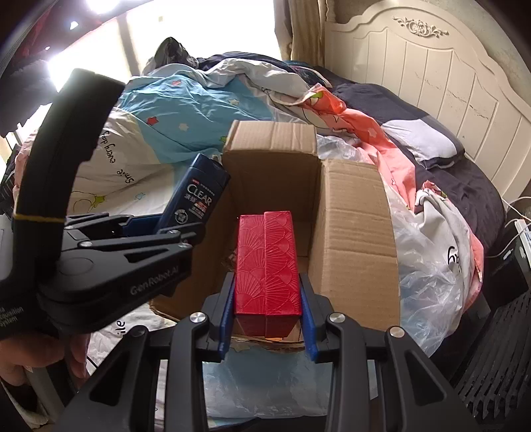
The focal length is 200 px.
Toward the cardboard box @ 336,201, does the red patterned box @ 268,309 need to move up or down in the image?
Up

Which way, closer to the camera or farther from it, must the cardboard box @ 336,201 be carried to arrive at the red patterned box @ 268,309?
Closer

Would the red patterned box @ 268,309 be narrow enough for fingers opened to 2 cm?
No

